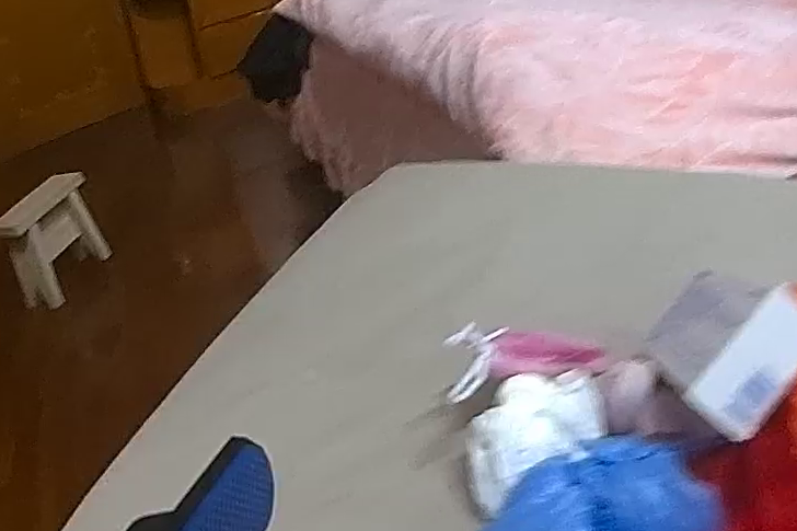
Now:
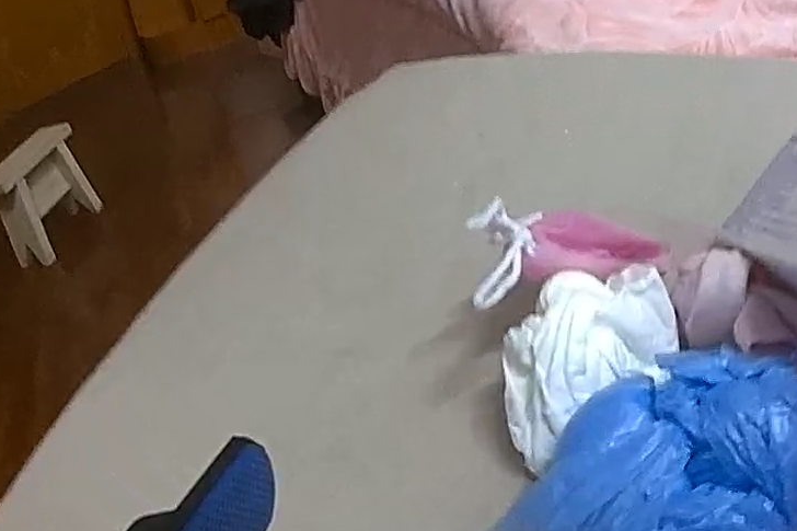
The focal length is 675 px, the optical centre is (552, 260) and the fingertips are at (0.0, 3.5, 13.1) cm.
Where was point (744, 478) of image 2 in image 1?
[630, 528]
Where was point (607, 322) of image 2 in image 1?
[546, 414]
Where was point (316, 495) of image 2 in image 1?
[325, 530]
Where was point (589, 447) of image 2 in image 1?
[524, 501]
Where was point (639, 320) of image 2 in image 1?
[573, 412]
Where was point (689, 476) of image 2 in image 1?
[592, 524]
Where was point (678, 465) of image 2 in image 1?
[583, 516]
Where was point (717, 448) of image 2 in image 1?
[613, 506]
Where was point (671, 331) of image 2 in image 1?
[598, 420]
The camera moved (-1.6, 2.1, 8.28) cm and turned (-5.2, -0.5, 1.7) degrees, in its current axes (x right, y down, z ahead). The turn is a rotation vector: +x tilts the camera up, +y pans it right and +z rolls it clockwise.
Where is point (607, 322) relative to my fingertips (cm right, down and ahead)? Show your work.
In image 1: (546, 414)
Lens distortion: small
With the camera's turn undone = (546, 414) rotated by (5.2, 0.5, -1.7) degrees = (556, 351)
Parallax in x = 556 - 607 = -51 px
Pixels from centre = 556 - 552 = 4 px
Depth = (focal length * move right - pixels from centre * move ahead) / parallax = (675 * (-1.6) - 4 * 8.28) / (-51) = (-1080 - 33.12) / (-51) = -1113.12 / (-51) = 21.8 cm
Right of the camera = (x - centre x) * depth / focal length = (607 - 552) * 21.8 / 675 = 1.8 cm
Down from the camera = (y - centre y) * depth / focal length = (322 - 260) * 21.8 / 675 = 2.0 cm
From the fingertips = (right, down, depth) - fingertips = (1.8, 2.0, 21.8) - (0.0, 3.5, 13.1) = (1.8, -1.5, 8.7) cm
Is that point where the fingertips would close? no
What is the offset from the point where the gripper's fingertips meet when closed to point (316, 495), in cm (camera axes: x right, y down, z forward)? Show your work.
In image 1: (325, 530)
Lens distortion: too large to triangulate
Estimated depth ~ 21.9 cm
Right of the camera ~ -8.4 cm
Down from the camera ~ 8.3 cm
From the fingertips = (right, down, depth) - fingertips = (-8.4, 8.3, 21.9) - (0.0, 3.5, 13.1) = (-8.4, 4.8, 8.8) cm
Is that point where the fingertips would close? no
